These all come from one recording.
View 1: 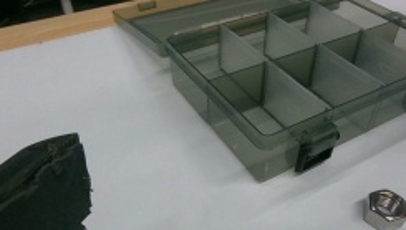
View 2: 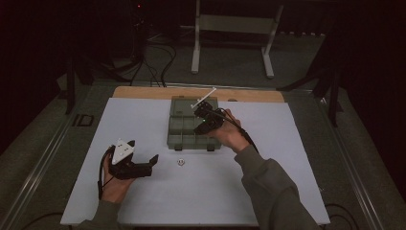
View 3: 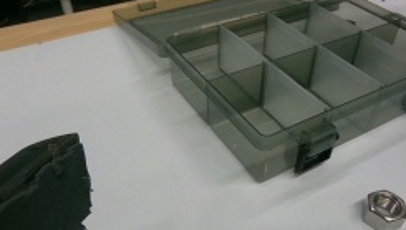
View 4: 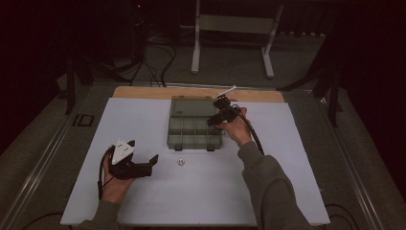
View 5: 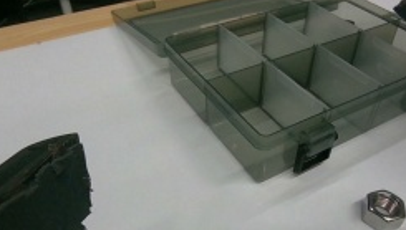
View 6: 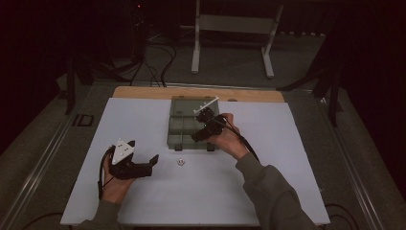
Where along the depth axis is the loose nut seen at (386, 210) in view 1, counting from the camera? 18.9 cm
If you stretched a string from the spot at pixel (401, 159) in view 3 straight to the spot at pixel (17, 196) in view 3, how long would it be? 23.9 cm
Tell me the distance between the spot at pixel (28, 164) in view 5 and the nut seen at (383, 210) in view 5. 18.3 cm
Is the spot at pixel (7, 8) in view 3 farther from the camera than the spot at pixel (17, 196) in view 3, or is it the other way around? the spot at pixel (7, 8) in view 3
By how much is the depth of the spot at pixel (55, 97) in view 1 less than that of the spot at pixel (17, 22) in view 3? 127.9 cm
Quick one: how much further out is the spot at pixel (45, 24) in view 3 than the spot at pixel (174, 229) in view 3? 23.7 cm
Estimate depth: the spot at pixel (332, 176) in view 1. 22.5 cm
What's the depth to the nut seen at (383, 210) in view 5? 19.0 cm
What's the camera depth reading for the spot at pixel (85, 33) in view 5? 37.5 cm
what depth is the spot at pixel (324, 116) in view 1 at 20.9 cm
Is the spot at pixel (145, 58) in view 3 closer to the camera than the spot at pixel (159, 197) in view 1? no
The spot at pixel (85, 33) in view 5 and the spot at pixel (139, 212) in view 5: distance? 23.2 cm
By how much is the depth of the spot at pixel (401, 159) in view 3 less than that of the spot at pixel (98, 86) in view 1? 7.0 cm
